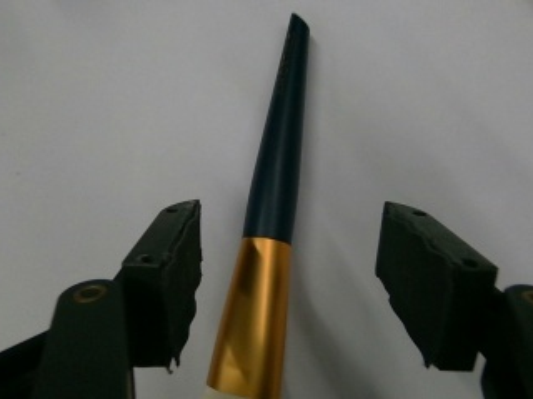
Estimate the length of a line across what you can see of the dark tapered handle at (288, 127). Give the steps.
Real span ~ 1.4 cm
Edges: (265, 123), (303, 130)
Apparent span = sqrt((303 - 265)**2 + (130 - 123)**2) = 39 px
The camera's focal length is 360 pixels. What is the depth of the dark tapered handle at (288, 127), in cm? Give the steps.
Depth = focal length * real span / apparent span = 360 * 1.4 / 39 = 12.9 cm
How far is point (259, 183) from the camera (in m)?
0.12
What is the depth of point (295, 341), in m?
0.12
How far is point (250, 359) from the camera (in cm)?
10.4
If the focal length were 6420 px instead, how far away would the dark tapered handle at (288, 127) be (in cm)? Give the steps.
Depth = focal length * real span / apparent span = 6420 * 1.4 / 39 = 230.5 cm
